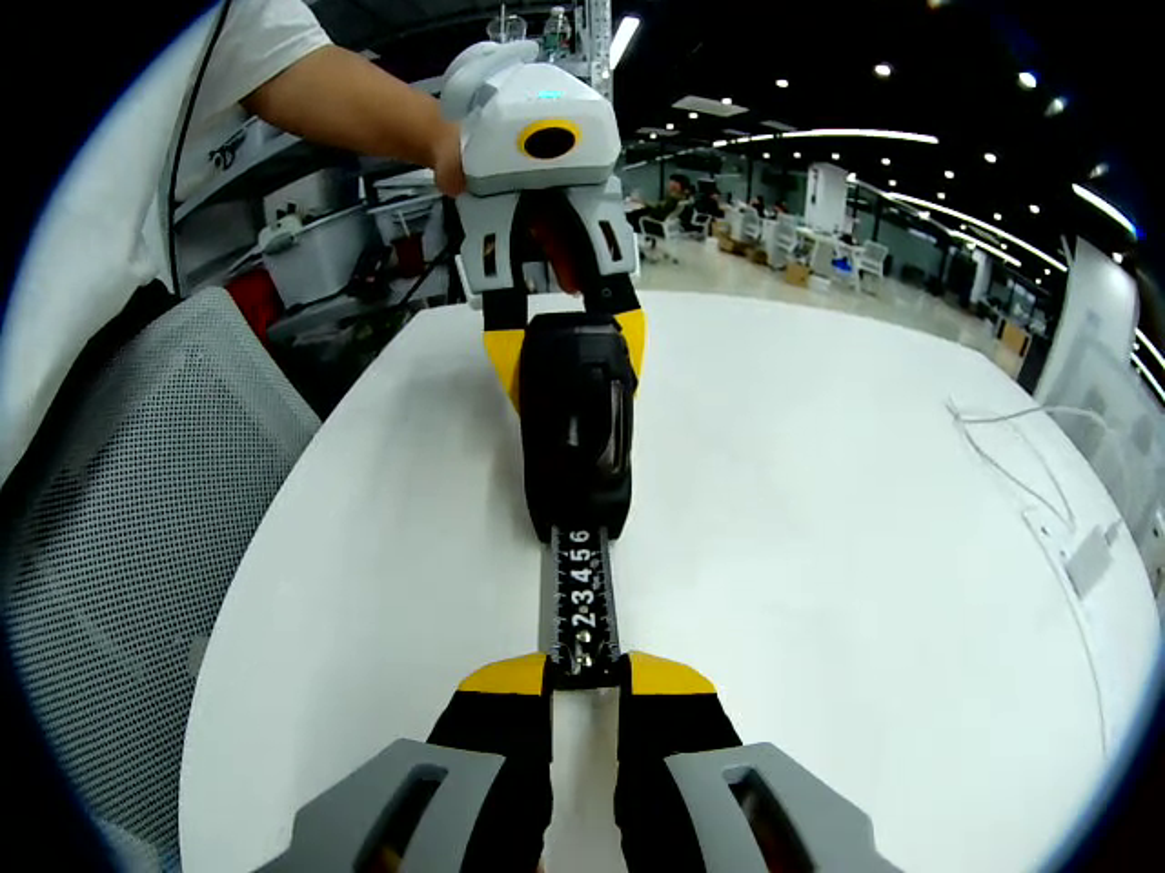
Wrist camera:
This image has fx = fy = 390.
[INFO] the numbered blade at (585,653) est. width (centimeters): 2
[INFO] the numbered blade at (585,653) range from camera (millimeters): 113
